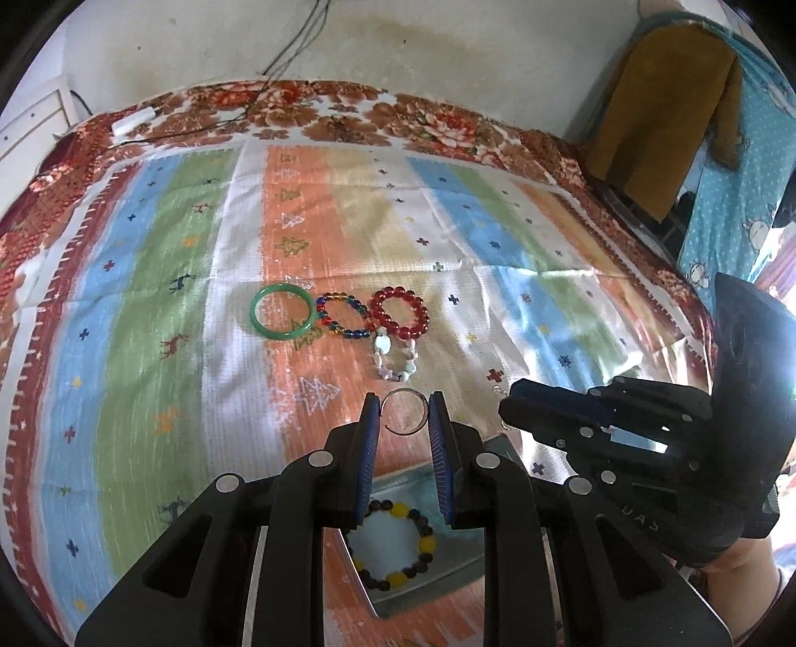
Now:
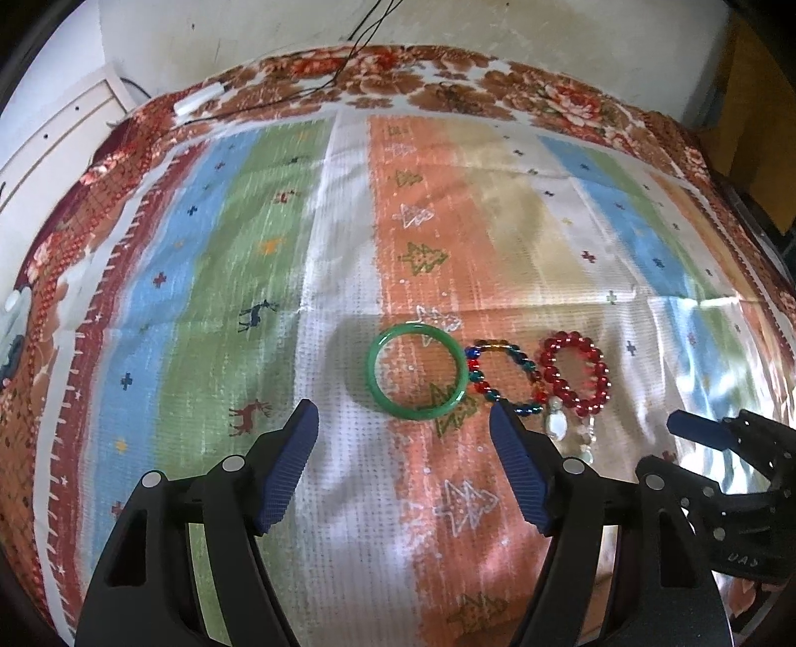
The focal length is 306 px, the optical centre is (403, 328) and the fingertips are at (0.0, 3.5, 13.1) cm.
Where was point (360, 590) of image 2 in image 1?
[245, 454]
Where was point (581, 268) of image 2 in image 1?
[413, 248]
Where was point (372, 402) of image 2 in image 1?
[253, 330]
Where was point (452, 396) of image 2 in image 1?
[305, 326]
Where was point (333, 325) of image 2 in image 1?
[230, 287]
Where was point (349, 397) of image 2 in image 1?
[239, 328]
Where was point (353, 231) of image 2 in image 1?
[247, 231]
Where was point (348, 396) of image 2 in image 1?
[238, 327]
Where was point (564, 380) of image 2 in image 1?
[388, 315]
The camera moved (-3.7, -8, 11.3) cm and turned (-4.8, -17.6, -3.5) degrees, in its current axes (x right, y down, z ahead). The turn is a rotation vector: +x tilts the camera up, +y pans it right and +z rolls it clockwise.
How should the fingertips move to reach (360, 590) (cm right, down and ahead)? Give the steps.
In image 1: (245, 454)
Lens distortion: too large to triangulate
Estimated depth ≈ 13.3 cm
Right of the camera ≈ -2.5 cm
Down from the camera ≈ 15.7 cm
Offset = (right, down, depth) - fingertips = (-2.5, 15.7, 13.3) - (0.0, 3.5, 13.1) = (-2.5, 12.2, 0.2) cm
Between the fingers? no
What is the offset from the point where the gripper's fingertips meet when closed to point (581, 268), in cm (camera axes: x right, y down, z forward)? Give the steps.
In image 1: (413, 248)
Lens distortion: too large to triangulate
Estimated depth ≈ 27.9 cm
Right of the camera ≈ 18.8 cm
Down from the camera ≈ -6.4 cm
Offset = (right, down, depth) - fingertips = (18.8, -6.4, 27.9) - (0.0, 3.5, 13.1) = (18.8, -9.9, 14.8) cm
Between the fingers? no
